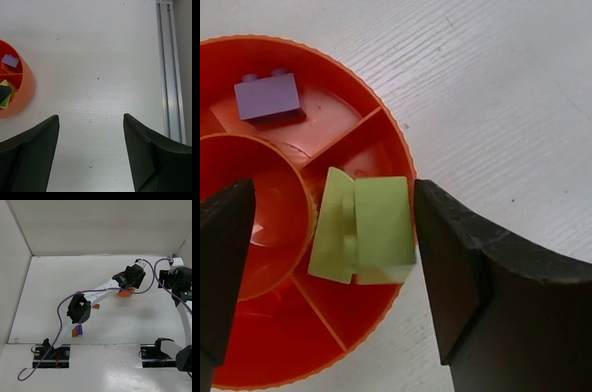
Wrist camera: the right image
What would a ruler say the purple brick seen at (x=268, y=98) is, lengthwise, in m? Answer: About 0.031 meters, I think.
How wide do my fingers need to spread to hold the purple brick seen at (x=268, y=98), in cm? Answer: 2.0 centimeters
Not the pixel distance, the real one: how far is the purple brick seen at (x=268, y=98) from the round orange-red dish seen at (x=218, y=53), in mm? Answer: Around 35 millimeters, point to point.
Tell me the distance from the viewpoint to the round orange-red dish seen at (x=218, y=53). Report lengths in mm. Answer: The round orange-red dish seen at (x=218, y=53) sits about 187 millimeters away.
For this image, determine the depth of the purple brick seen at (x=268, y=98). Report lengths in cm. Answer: About 21.2 centimeters.
